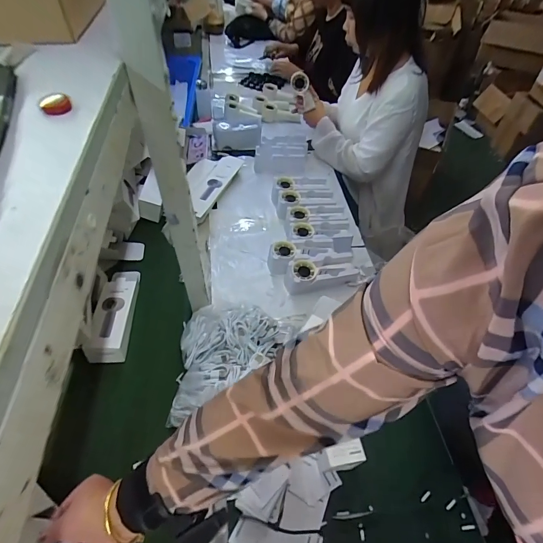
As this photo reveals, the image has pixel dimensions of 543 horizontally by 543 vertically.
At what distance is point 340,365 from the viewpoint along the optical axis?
0.25 m

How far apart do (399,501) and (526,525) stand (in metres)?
0.38

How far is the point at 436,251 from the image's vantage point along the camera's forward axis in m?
0.21

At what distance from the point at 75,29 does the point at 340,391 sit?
487 millimetres

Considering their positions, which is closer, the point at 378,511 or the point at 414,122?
the point at 378,511

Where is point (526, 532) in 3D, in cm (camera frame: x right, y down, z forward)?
(17.2, 17.7, 23.2)

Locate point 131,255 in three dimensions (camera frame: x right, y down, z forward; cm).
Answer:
(-35.7, -4.1, 87.5)

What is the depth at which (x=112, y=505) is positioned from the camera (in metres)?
0.37

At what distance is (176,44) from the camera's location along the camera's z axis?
155.3 cm

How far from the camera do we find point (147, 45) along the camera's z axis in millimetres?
378

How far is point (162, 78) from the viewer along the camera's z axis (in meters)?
0.41

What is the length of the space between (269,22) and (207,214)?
69.38 inches

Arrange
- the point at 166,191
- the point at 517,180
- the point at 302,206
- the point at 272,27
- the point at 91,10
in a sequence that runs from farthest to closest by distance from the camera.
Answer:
the point at 272,27 → the point at 302,206 → the point at 166,191 → the point at 91,10 → the point at 517,180

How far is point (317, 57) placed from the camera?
1504 millimetres

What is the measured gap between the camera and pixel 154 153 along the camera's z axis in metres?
0.47

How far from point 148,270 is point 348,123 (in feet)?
2.53

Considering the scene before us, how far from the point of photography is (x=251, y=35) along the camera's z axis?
2.04 metres

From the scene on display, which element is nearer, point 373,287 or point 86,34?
point 373,287

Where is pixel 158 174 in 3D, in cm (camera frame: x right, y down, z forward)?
(-16.5, -14.2, 50.0)

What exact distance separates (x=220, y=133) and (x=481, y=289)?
1139mm

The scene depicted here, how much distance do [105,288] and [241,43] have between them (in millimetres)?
1825

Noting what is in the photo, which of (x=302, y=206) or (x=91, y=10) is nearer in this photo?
(x=91, y=10)

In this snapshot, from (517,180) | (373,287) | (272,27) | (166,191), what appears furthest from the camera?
(272,27)
